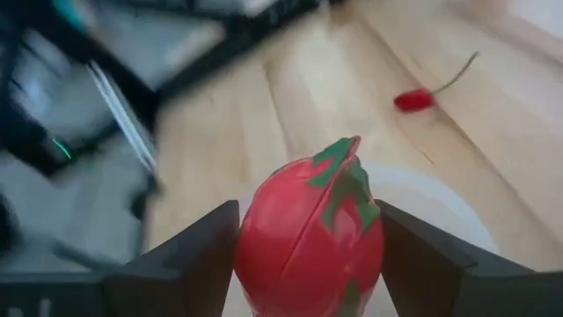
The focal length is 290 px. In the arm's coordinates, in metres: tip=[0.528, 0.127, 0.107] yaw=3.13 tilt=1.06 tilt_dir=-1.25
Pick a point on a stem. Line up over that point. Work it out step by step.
Stem: at (444, 87)
Spot straight below the gripper: (307, 208)
Offset right in the picture ~ 0.081 m
Offset up in the picture ~ 0.139 m
Picture right, in the arm's axes = (cos(yaw), sin(yaw)) = (cos(3.13), sin(3.13)) = (-1.000, 0.012)
Picture up, in the arm's axes = (-sin(yaw), cos(yaw)) = (-0.012, -1.000)
Move = offset right * picture right + offset up * picture up = 0.081 * (-1.000, 0.012) + 0.139 * (-0.012, -1.000) = (-0.083, -0.138) m
Target = tip + move = (0.528, 0.127) + (-0.083, -0.138) = (0.445, -0.011) m
Length of the move = sqrt((-0.083)**2 + (-0.138)**2) = 0.161 m
Lined up already (within 0.02 m)? 0.161 >= 0.02, so no
